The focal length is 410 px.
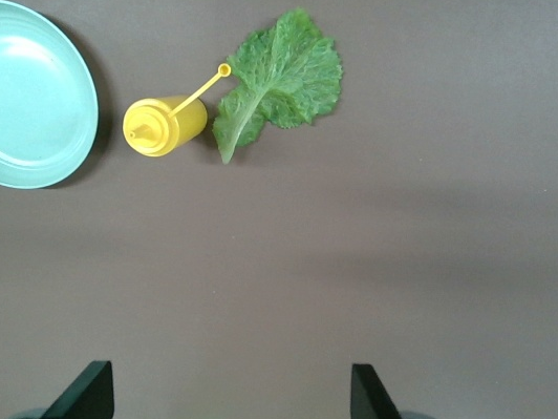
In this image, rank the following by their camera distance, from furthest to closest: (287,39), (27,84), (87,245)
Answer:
(87,245), (27,84), (287,39)

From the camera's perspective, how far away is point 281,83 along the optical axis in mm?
438

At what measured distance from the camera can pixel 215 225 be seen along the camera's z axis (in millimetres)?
509

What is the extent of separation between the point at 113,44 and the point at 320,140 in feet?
0.832

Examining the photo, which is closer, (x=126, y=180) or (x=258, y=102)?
(x=258, y=102)

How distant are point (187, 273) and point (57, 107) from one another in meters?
0.252

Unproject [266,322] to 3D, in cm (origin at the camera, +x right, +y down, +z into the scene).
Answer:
(-1.7, 15.6, 55.1)

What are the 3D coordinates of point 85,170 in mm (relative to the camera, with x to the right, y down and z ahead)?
(-236, -47, 487)

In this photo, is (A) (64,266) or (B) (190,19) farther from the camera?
(A) (64,266)

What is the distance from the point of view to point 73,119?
1.514ft

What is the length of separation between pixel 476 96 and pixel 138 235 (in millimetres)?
433

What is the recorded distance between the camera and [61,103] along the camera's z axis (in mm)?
458

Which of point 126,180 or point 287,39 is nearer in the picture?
point 287,39

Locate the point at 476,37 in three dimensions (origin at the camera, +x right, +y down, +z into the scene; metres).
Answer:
(0.211, -0.184, 0.446)

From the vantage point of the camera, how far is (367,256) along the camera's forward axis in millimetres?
522

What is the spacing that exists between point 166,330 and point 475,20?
53.0 centimetres

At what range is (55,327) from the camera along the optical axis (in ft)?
1.813

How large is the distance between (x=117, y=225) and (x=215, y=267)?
5.32 inches

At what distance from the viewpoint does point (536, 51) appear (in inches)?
17.76

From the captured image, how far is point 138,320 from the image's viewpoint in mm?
550

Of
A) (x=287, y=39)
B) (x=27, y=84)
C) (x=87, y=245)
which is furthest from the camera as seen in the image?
(x=87, y=245)

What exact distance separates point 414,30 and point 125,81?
1.057 feet

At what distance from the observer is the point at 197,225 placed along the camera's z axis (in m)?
0.508
